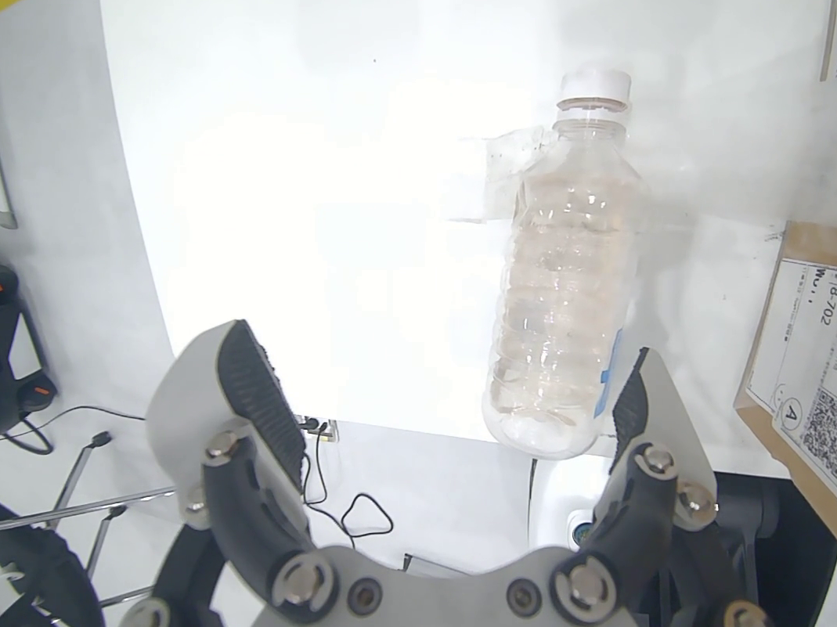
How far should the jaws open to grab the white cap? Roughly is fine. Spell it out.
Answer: Two centimetres
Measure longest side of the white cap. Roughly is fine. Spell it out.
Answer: Three centimetres
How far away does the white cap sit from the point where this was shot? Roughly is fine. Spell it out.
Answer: Fifteen centimetres
